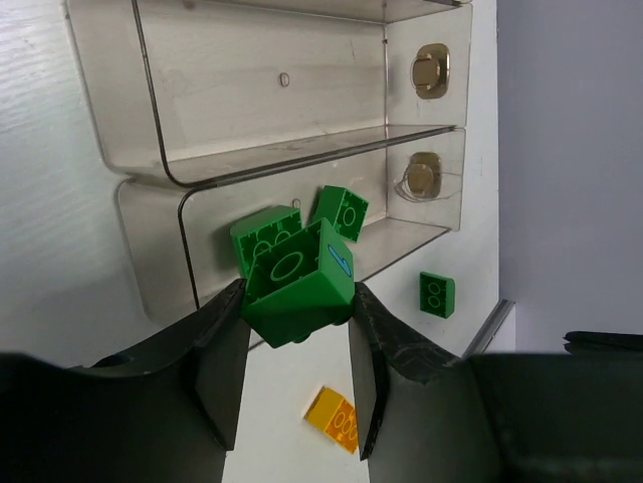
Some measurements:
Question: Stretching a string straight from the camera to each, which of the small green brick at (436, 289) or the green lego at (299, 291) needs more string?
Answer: the small green brick

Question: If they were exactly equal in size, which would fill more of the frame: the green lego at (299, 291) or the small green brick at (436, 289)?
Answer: the green lego

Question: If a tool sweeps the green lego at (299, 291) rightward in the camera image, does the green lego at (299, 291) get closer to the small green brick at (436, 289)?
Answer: yes

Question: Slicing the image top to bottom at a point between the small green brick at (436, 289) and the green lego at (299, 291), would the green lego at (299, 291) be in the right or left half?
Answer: left

